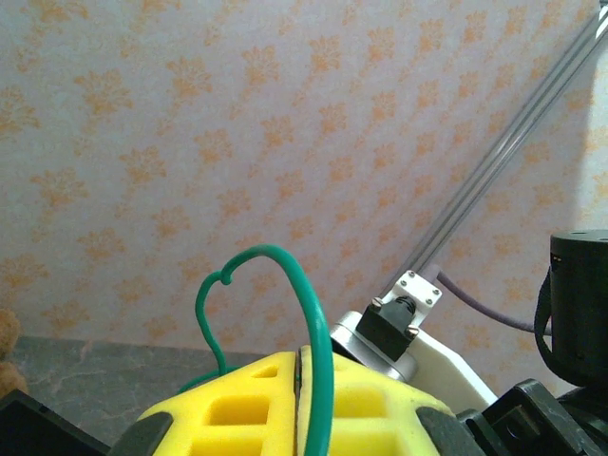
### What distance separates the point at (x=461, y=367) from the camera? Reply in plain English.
The distance from the camera to the point at (x=461, y=367) is 15.4 cm.

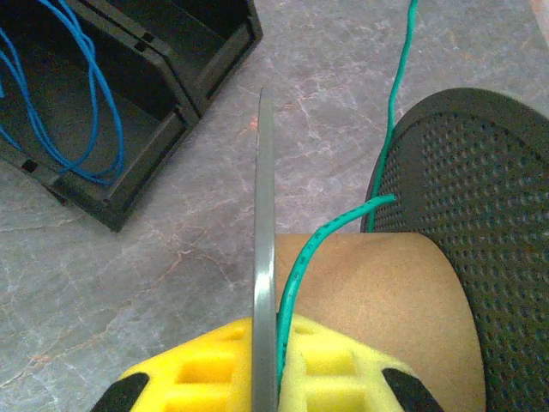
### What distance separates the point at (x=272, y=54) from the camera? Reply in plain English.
The distance from the camera to the point at (x=272, y=54) is 37.8 cm.

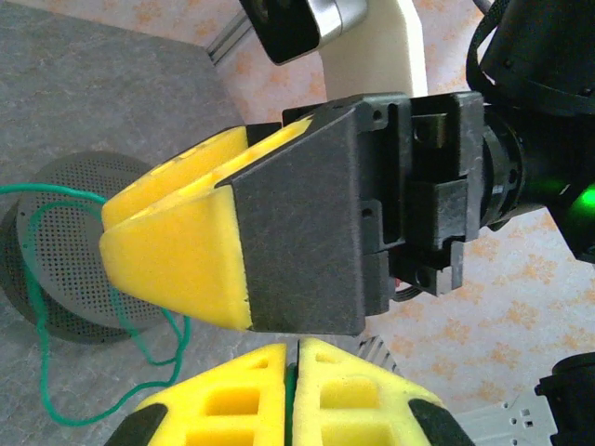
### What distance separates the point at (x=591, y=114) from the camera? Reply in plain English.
The distance from the camera to the point at (x=591, y=114) is 13.7 cm.

